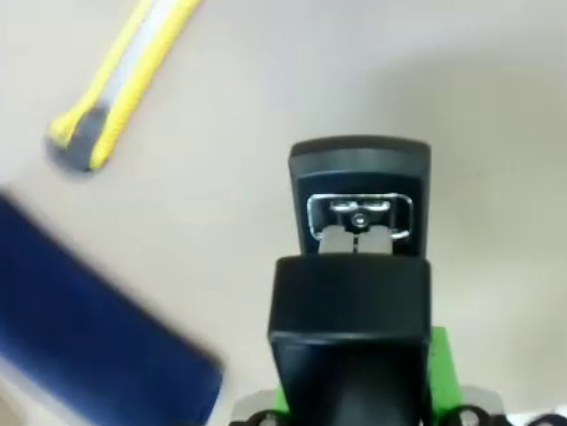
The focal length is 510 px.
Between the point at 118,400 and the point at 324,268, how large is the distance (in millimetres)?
199

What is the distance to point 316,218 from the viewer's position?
12.6 centimetres

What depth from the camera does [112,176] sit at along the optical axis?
0.26 meters

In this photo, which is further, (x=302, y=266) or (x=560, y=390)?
(x=560, y=390)

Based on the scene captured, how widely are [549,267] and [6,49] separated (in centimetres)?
31.3

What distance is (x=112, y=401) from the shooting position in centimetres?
24.8

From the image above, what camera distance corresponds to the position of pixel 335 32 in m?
0.20

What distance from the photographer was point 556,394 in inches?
10.61

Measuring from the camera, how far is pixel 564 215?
21.8 cm

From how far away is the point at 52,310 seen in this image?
0.26 meters

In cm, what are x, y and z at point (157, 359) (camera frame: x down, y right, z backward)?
(8.4, -7.5, -27.8)

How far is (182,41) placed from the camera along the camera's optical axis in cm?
21.8

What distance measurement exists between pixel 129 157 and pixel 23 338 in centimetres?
11.2

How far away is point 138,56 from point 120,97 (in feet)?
0.07

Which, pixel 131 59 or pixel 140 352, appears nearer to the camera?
pixel 131 59

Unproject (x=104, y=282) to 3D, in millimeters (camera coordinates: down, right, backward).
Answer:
(41, -110, -290)

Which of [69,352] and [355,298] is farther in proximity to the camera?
[69,352]

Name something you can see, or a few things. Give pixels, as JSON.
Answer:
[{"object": "black stapler", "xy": [356, 254]}]
